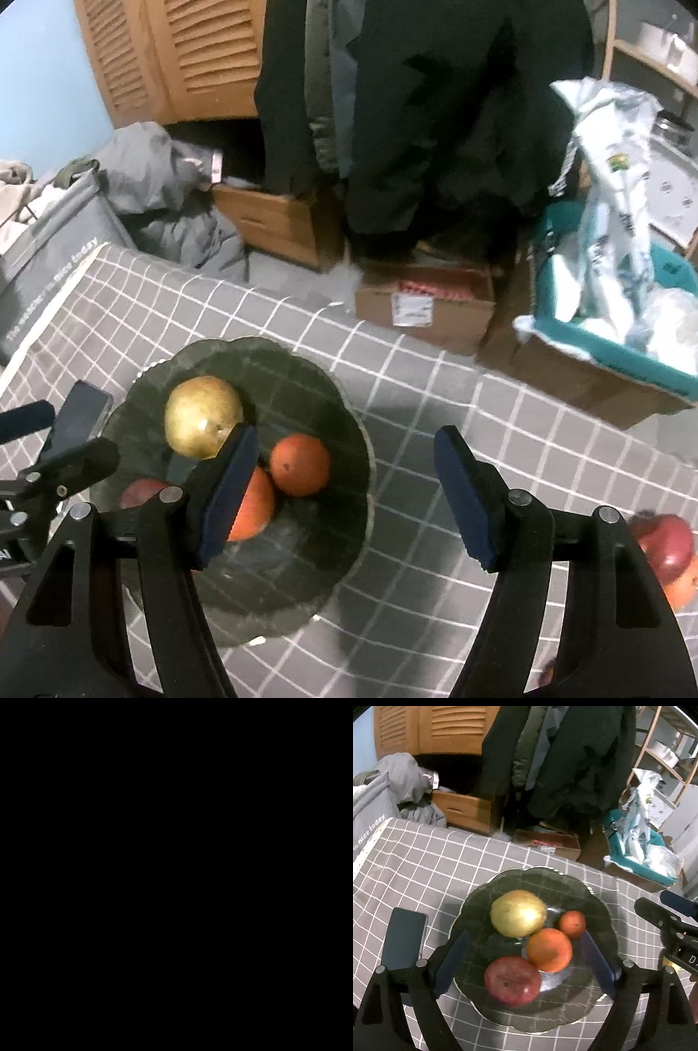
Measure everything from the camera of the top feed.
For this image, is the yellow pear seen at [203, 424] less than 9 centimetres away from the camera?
nope
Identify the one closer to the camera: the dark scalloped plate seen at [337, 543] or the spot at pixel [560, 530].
spot at pixel [560, 530]
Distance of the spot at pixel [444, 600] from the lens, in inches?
7.0
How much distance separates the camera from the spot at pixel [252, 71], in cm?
42.7
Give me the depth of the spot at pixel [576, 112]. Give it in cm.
21.2
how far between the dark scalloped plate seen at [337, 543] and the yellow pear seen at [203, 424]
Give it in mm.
129
